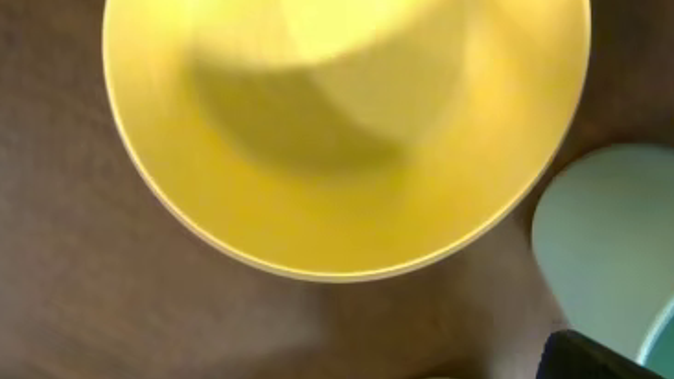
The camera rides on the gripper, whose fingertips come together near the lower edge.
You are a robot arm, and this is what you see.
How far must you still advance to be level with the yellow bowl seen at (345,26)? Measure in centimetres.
Looks like 12.1 centimetres.
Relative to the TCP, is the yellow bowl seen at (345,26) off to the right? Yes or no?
yes
